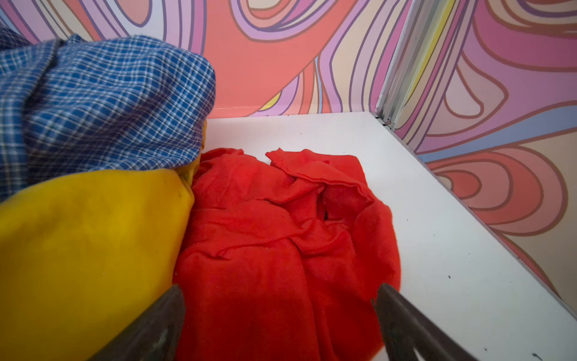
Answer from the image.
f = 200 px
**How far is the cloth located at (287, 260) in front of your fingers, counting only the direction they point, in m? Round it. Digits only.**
0.04

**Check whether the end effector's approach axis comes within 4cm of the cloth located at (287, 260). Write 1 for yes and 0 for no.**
1

